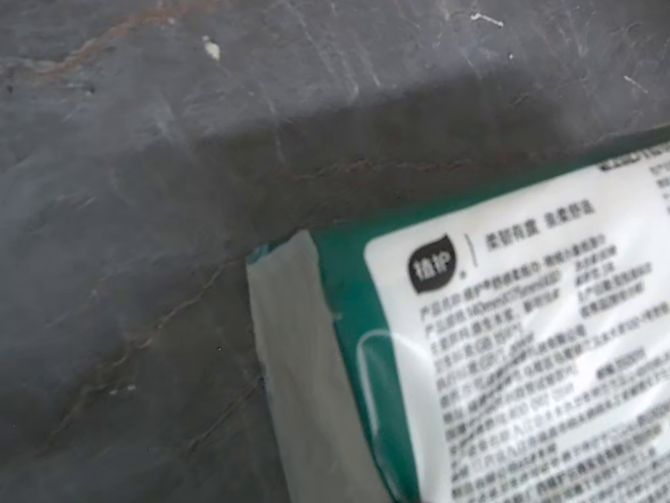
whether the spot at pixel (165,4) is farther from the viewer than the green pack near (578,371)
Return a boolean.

True

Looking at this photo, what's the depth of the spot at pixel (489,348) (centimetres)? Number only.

9.9

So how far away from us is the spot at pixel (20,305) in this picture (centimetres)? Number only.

12.4

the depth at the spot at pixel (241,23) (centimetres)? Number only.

15.5

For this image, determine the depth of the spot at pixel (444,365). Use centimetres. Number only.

9.6

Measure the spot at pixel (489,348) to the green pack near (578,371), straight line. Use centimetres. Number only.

1.9

